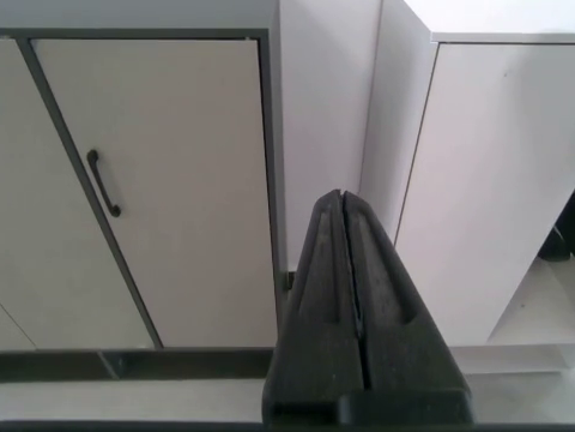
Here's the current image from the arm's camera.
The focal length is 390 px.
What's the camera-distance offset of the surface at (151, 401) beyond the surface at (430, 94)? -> 17.7 in.
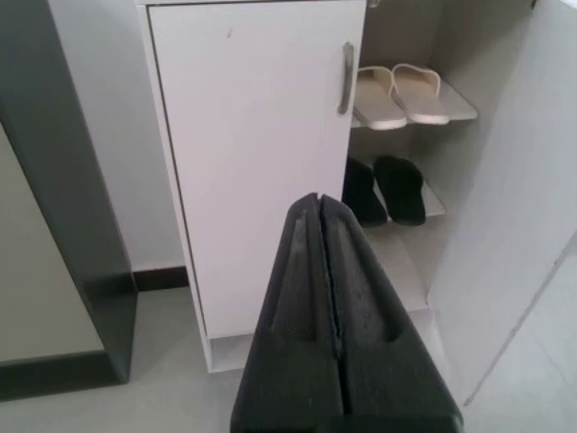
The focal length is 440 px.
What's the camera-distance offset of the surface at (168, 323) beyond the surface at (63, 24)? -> 12.8 in.
